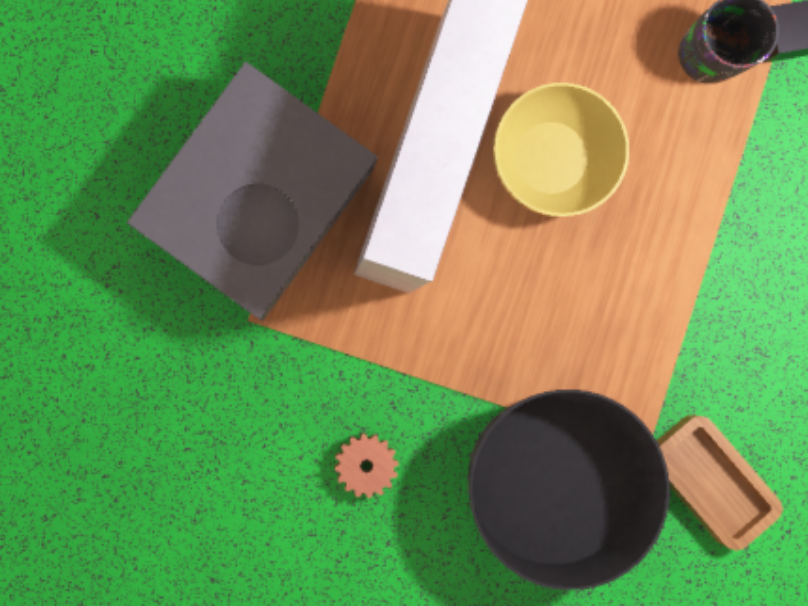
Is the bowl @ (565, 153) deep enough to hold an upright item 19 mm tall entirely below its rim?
Yes.

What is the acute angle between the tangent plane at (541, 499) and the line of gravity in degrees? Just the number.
90

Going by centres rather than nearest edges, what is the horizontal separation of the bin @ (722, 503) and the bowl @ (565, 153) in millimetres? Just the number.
241

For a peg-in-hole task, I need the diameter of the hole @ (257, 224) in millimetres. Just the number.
52

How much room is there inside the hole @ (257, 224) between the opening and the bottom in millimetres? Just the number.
6

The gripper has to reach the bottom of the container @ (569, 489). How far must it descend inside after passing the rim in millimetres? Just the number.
57

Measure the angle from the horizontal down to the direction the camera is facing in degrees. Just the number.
85

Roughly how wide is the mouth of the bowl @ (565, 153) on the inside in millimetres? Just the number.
83

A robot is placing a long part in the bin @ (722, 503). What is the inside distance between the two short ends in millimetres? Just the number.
72

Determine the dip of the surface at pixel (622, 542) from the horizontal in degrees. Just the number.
83

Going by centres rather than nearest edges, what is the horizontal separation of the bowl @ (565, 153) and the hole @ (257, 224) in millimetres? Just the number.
203

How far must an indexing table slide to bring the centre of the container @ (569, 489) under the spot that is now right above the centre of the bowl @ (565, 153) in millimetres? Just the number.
217

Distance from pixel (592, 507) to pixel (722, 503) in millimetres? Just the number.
87

